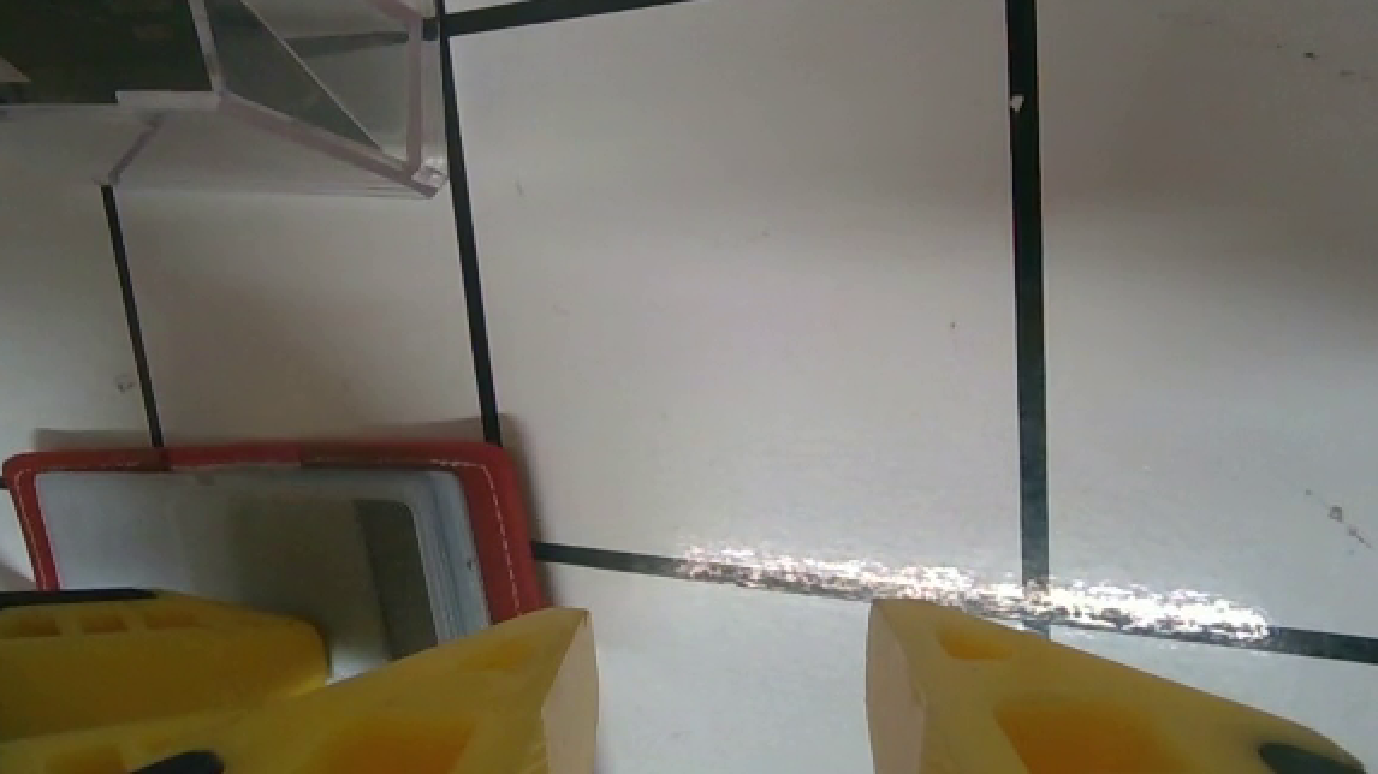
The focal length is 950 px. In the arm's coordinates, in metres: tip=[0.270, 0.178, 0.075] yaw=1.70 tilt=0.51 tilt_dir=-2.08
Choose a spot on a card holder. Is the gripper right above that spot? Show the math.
Card holder: at (280, 498)
Going straight down, the gripper lands at: (894, 455)
Offset right in the picture ≈ -0.128 m
Offset up in the picture ≈ -0.023 m
Picture right, in the arm's axes = (cos(yaw), sin(yaw)) = (cos(1.70), sin(1.70)) = (-0.129, 0.992)
Picture up, in the arm's axes = (-sin(yaw), cos(yaw)) = (-0.992, -0.129)
Move = offset right × picture right + offset up × picture up = -0.128 × (-0.129, 0.992) + (-0.023) × (-0.992, -0.129) = (0.039, -0.124) m
Goal = tip + move = (0.270, 0.178) + (0.039, -0.124) = (0.309, 0.054) m
Length of the move = √(0.039² + (-0.124)²) = 0.130 m
Lined up (within 0.02 m)? 0.130 ≥ 0.02, so no
